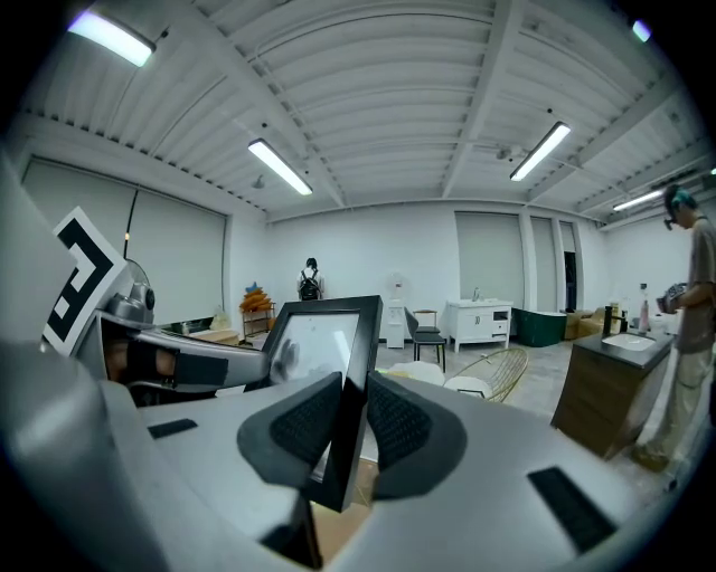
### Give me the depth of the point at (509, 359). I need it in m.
1.694

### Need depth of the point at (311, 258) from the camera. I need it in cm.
260.7

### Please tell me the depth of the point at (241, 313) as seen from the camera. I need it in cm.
281.9

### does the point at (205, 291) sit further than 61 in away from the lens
Yes.

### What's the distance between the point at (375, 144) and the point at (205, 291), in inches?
132.9

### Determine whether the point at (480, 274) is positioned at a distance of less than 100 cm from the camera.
No.

